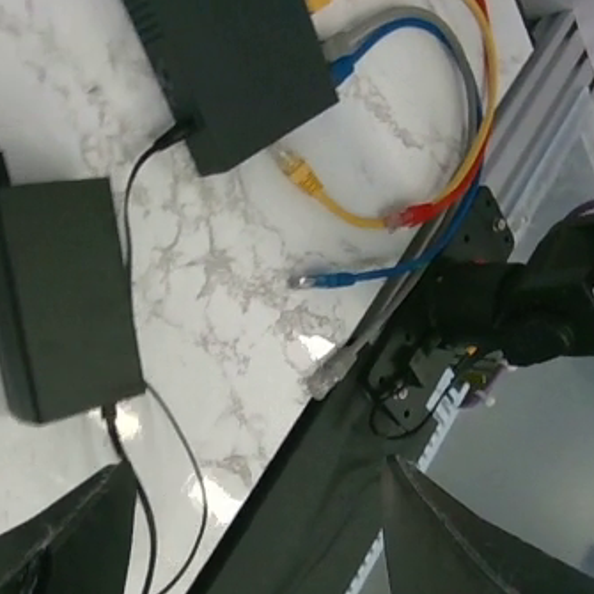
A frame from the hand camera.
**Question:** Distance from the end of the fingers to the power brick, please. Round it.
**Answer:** ~19 cm

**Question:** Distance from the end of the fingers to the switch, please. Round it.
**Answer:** ~29 cm

